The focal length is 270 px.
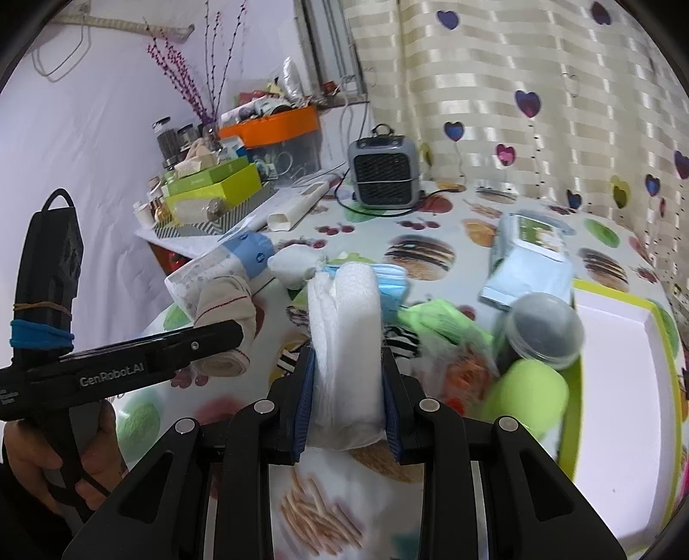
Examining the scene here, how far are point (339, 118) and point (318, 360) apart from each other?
2.418ft

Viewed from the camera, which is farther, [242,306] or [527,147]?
[527,147]

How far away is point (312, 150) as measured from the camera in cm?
72.7

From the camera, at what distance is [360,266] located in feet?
0.49

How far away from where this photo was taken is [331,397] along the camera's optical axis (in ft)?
0.34

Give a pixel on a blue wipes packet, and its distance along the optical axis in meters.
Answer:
[529,262], 0.205 meters

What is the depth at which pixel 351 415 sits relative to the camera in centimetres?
9.5

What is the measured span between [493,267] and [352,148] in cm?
28.8

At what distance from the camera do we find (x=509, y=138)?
1.370ft

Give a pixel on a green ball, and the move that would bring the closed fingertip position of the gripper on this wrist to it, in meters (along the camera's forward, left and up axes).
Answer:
[527, 394], offset (-0.010, -0.108, -0.026)

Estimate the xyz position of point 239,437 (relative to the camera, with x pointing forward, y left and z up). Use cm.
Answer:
(6.2, 2.9, -4.2)

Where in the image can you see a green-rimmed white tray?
(620,379)

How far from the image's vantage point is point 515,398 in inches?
4.76

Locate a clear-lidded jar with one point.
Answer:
(542, 329)

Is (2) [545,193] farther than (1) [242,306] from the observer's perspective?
Yes

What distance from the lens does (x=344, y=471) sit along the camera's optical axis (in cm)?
16.0

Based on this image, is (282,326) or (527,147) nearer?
(282,326)

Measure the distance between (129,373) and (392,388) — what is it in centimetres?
10.8

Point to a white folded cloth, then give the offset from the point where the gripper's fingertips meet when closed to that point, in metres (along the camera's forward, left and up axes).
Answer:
(344, 344), offset (-0.018, 0.000, 0.013)

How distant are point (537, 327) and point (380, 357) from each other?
13.8 cm

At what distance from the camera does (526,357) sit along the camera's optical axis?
14.6 cm

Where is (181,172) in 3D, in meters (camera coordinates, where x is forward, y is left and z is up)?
(0.557, 0.426, 0.309)
